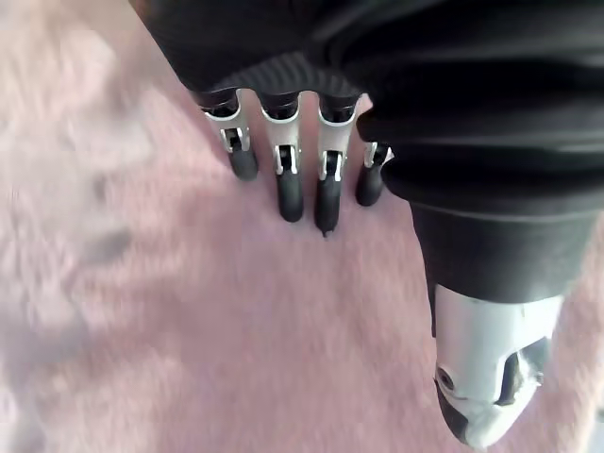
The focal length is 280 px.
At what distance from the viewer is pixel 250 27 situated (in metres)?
0.069

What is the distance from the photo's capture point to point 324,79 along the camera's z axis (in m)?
0.081

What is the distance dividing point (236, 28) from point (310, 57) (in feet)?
0.063

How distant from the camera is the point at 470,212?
0.058 m

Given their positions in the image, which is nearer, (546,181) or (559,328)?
(546,181)

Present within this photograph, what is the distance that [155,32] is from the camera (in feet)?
0.260

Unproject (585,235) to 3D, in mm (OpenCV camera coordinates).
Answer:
(54, 0, 56)

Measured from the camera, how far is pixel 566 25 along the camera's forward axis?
0.041 meters

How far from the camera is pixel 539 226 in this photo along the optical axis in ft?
0.177

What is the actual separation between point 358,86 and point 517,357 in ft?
0.242

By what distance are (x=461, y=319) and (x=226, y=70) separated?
0.095 metres

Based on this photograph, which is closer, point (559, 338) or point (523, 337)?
point (523, 337)

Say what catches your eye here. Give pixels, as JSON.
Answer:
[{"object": "pink cloth", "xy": [188, 321]}]

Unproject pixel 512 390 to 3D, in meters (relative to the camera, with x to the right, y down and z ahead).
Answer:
(0.050, 0.039, 0.071)

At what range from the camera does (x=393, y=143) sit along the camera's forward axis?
64 mm

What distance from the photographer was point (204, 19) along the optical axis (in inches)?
2.70
